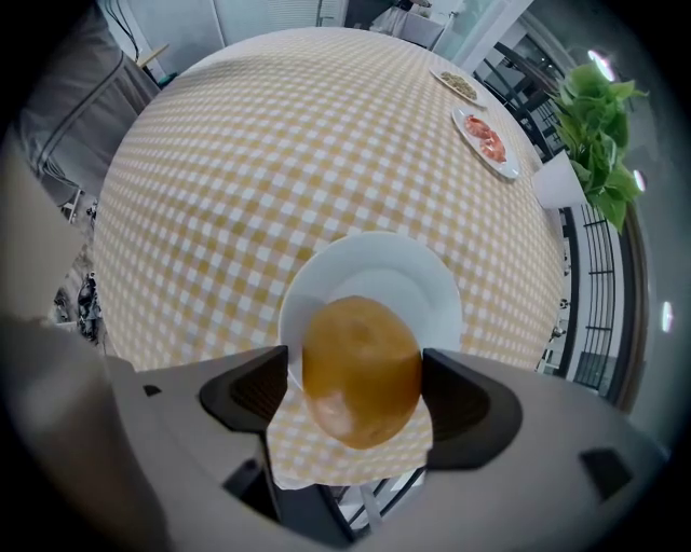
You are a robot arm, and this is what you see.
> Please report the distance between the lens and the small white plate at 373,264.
12.8 cm
